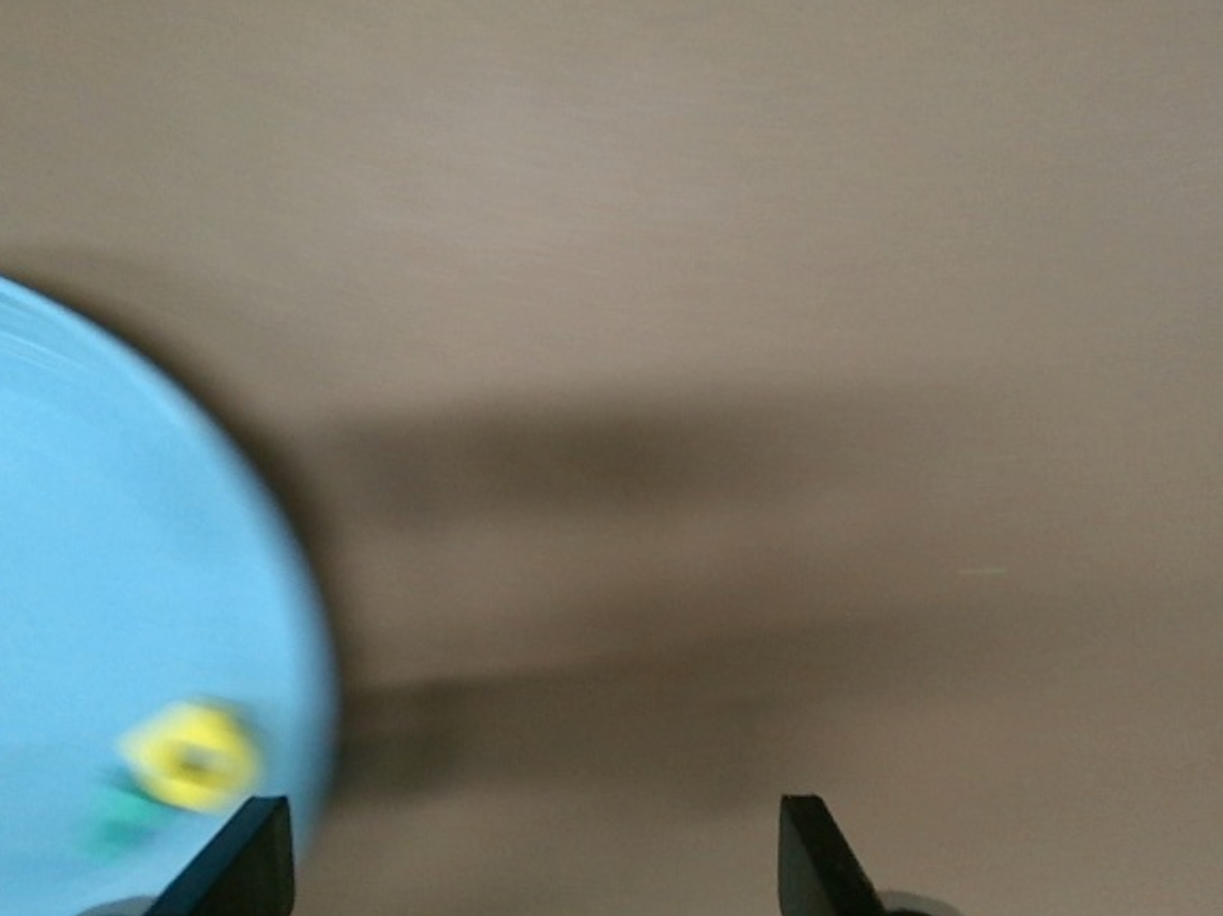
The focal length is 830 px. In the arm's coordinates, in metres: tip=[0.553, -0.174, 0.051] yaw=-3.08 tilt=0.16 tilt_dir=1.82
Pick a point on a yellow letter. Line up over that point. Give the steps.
Yellow letter: pixel (186, 753)
Where the gripper would land: (544, 680)
Gap right in the image ≈ -0.093 m
Gap up in the image ≈ -0.013 m
Image right, in the arm's axes = (cos(yaw), sin(yaw)) = (cos(-3.08), sin(-3.08)) = (-0.998, -0.062)
Image up, in the arm's axes = (-sin(yaw), cos(yaw)) = (0.062, -0.998)
Move = gap right × image right + gap up × image up = -0.093 × (-0.998, -0.062) + (-0.013) × (0.062, -0.998) = (0.092, 0.019) m
New position = tip + move = (0.553, -0.174) + (0.092, 0.019) = (0.645, -0.155) m
Length of the move = √(0.092² + 0.019²) = 0.094 m
Lined up already (within 0.02 m)? 0.094 ≥ 0.02, so no
